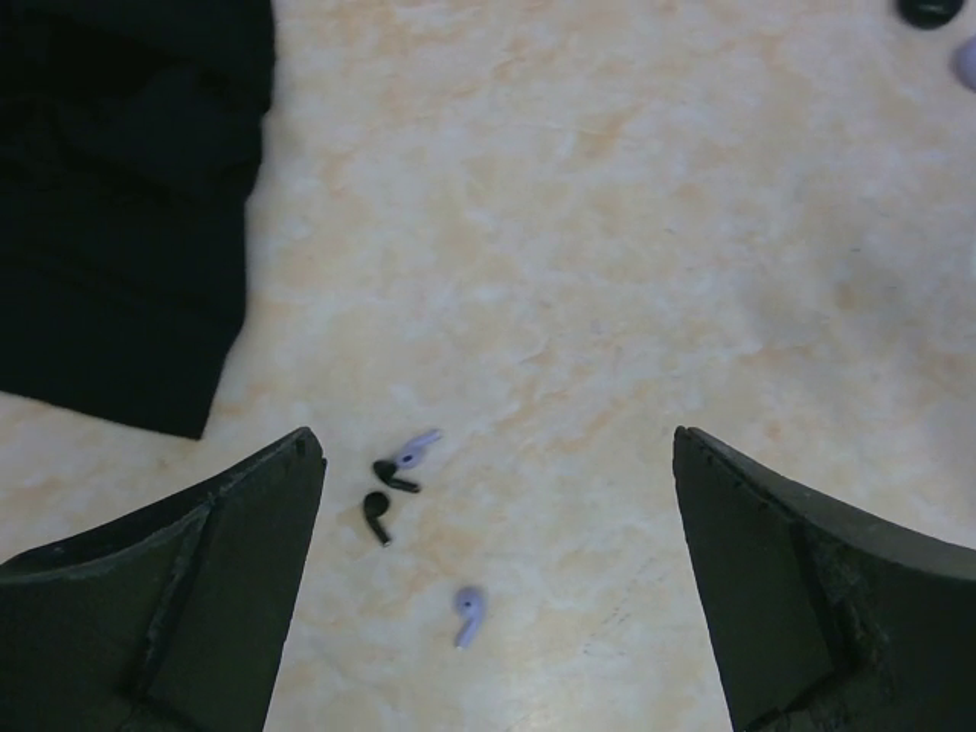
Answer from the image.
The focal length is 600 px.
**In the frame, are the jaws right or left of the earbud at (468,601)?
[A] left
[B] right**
B

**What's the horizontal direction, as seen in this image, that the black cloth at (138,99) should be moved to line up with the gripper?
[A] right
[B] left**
A

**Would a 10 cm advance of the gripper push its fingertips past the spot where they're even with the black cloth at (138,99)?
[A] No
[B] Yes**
A

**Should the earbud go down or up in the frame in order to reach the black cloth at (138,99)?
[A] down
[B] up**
B

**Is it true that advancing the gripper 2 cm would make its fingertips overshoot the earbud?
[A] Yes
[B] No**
B

